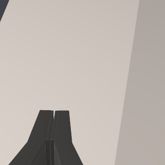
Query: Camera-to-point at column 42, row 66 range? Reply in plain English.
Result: Measured from the camera, the point at column 42, row 66 is 34.5 inches away.
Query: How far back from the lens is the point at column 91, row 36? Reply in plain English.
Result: Seen from the camera, the point at column 91, row 36 lies at a depth of 36.0 inches.
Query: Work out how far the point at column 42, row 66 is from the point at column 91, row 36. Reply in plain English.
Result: A straight line from the point at column 42, row 66 to the point at column 91, row 36 would be 7.9 inches long.
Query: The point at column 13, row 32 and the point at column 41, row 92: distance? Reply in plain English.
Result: Between the point at column 13, row 32 and the point at column 41, row 92, the distance is 10.5 inches.
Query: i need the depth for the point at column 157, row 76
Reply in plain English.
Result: The estimated depth of the point at column 157, row 76 from the camera is 33.1 inches.
